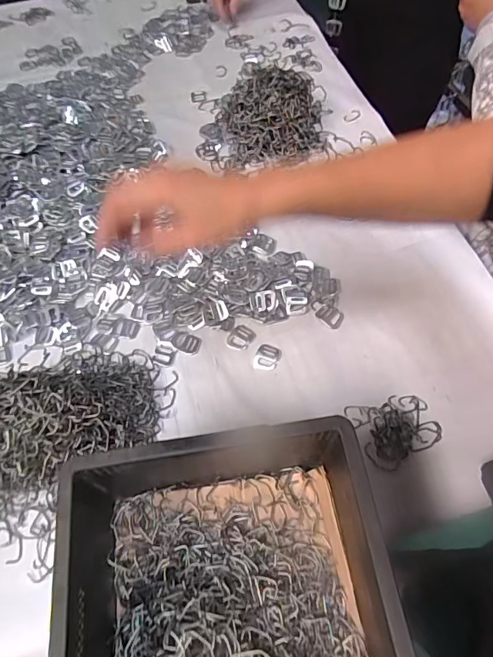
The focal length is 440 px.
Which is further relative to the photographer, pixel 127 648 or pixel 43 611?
pixel 43 611

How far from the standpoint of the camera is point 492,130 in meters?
0.333

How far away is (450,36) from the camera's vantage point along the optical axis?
39.77 inches

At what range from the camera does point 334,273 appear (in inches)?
23.55

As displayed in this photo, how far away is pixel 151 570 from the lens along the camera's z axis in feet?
1.319

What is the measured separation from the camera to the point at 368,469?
1.511 ft

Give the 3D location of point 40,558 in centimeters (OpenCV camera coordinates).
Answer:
(-20.4, 22.8, 42.9)

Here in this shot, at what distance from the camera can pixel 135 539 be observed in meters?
0.424

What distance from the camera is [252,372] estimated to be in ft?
1.739

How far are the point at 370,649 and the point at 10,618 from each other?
0.328 metres

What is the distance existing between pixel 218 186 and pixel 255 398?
268mm

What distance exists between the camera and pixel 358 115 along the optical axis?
75.7 centimetres

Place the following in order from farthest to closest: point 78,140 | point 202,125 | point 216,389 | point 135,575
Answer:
1. point 202,125
2. point 78,140
3. point 216,389
4. point 135,575

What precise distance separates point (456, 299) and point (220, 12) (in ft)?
2.459

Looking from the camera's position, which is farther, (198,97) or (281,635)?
(198,97)

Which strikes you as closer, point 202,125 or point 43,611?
point 43,611

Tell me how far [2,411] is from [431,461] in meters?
0.438

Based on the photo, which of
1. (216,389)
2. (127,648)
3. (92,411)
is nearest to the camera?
(127,648)

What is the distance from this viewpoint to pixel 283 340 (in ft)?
1.797

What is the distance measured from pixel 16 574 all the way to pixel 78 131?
0.597 metres

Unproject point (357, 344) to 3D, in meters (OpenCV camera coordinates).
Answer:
(0.134, 0.020, 0.531)

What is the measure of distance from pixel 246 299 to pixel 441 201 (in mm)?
268

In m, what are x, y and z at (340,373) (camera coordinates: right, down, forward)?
(0.111, 0.053, 0.518)
